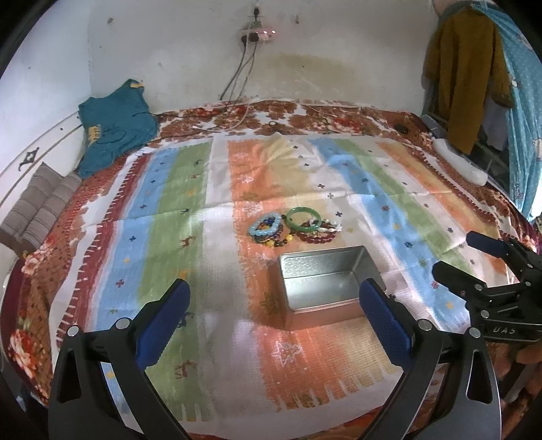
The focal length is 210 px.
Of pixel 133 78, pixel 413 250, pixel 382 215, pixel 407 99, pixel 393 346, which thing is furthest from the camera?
pixel 407 99

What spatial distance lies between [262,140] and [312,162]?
224 mm

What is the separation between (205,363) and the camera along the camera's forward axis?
0.214m

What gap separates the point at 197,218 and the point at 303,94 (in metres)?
0.945

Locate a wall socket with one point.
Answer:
[257, 33]

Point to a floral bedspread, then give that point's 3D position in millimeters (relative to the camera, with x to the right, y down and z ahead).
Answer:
[338, 115], at (329, -555, 935)

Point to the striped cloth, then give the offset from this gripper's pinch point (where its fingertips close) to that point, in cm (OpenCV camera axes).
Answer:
[189, 209], offset (-18.4, -6.5, 29.4)

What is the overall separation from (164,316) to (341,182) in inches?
21.28

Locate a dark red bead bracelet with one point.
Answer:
(316, 236)

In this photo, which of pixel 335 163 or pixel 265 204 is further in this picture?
pixel 335 163

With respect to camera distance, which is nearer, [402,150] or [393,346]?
[393,346]

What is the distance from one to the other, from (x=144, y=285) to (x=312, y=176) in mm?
477

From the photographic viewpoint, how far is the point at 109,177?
53.7cm

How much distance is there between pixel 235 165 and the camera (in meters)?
0.581

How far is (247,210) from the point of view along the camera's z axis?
44.3 centimetres

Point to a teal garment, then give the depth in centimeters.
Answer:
(116, 129), 64.4 centimeters

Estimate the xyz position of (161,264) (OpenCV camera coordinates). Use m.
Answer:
(-0.202, 0.074, 0.328)

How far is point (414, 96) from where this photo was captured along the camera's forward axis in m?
0.972

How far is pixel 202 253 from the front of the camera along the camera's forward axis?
1.158 feet

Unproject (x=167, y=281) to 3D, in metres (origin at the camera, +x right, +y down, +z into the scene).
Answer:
(-0.178, 0.097, 0.303)

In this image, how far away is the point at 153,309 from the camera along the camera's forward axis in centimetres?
7.6

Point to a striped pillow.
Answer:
(40,203)

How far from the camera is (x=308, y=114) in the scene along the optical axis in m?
0.919
